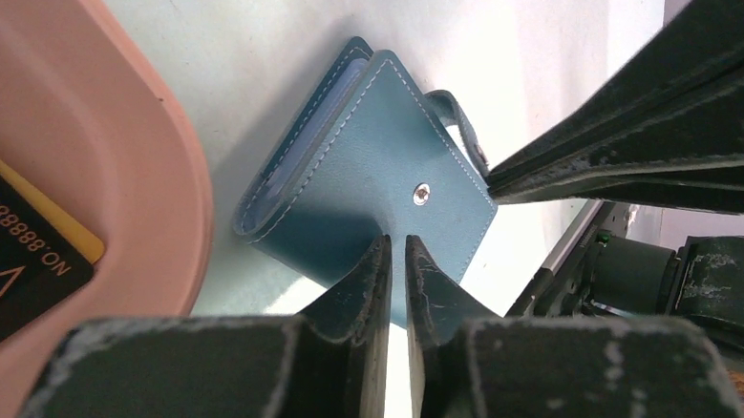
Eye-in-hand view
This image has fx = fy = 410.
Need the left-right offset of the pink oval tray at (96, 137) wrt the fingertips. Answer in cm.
6.4 cm to the left
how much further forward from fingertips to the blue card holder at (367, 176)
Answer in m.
approximately 0.009 m
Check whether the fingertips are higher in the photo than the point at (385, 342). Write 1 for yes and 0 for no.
1
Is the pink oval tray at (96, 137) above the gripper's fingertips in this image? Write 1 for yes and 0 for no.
1
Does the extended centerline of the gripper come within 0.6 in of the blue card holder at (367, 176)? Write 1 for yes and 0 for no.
0
